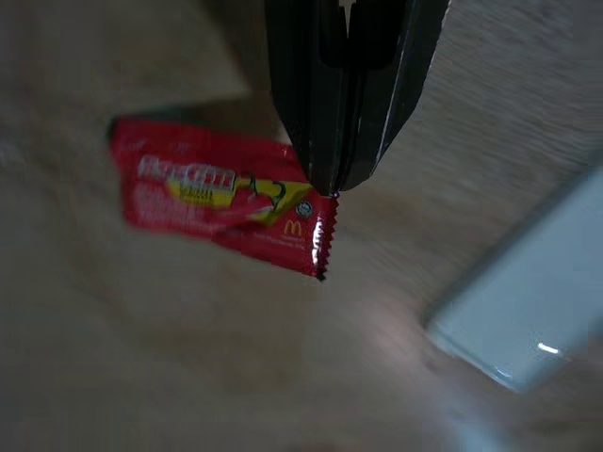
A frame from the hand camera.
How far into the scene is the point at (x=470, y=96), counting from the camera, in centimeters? About 14.1 cm
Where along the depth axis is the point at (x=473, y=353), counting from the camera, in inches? About 8.4 in
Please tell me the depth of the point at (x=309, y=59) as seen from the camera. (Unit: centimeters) About 6.7 cm
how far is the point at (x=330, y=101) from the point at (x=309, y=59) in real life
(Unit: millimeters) About 9 mm
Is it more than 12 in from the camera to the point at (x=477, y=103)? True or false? False
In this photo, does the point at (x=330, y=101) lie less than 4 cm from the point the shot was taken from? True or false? False
